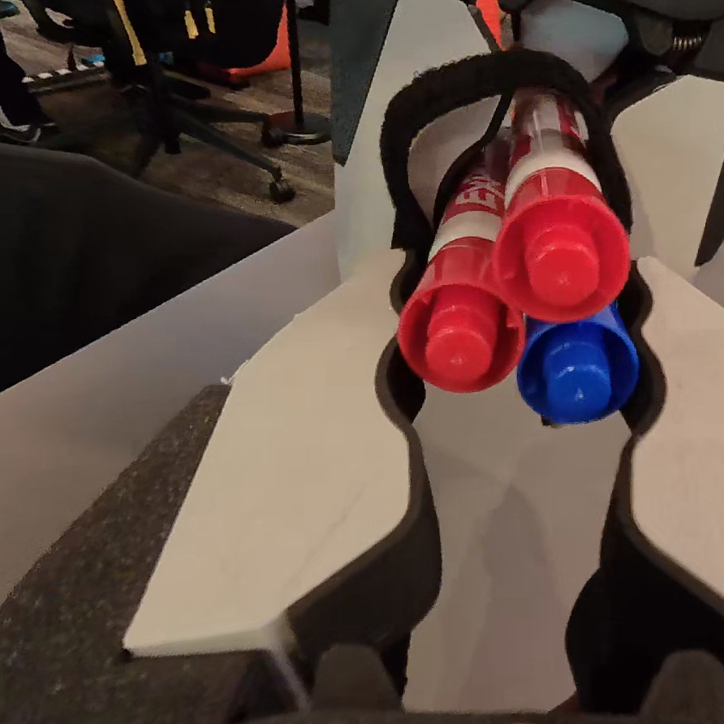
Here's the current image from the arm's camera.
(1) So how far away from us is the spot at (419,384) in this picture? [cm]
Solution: roughly 10.4 cm
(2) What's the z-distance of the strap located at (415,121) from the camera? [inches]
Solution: roughly 4.7 in
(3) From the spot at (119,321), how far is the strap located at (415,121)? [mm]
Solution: roughly 359 mm
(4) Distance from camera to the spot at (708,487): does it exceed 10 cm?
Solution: no
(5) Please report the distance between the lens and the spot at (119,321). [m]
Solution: roughly 0.446 m
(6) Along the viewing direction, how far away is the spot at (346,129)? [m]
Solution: roughly 0.140 m
